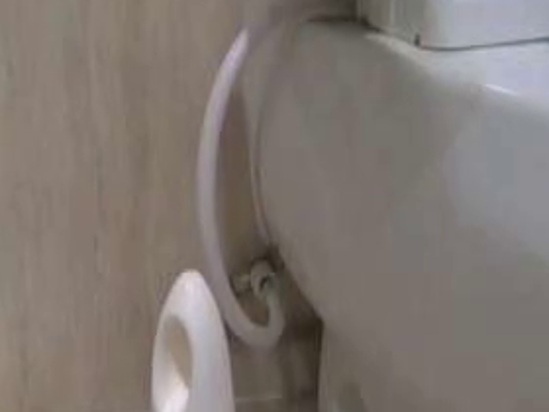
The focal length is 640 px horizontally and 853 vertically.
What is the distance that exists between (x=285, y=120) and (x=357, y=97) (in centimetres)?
10.0

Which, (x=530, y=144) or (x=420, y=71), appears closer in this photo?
(x=530, y=144)

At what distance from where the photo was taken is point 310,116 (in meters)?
0.49

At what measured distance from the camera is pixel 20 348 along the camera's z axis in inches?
28.18

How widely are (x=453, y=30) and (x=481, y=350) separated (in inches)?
5.46

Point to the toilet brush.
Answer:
(193,399)

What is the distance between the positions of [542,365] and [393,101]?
0.14m

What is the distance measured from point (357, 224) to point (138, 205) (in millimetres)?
347

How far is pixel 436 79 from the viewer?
373 mm

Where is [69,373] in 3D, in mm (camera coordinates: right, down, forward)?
(-248, 153, 737)

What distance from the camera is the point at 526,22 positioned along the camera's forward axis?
1.372ft

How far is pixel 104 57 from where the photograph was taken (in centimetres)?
67.7

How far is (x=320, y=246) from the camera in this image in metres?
0.49

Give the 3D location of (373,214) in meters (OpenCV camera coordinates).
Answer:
(0.061, 0.005, 0.431)

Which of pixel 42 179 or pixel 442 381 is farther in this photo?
pixel 42 179

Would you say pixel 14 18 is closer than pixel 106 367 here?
Yes

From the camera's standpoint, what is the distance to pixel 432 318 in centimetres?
39.2

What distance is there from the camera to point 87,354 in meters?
0.74
